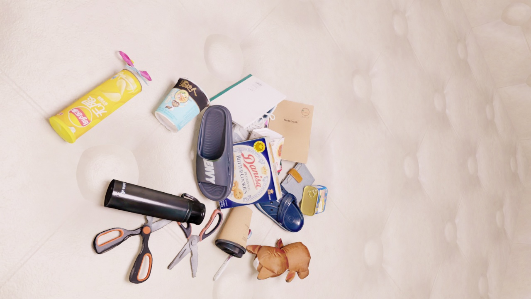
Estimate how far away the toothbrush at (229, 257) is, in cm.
113.1
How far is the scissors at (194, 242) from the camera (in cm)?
105.7
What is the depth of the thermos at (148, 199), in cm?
96.3
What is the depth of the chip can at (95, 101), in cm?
89.4
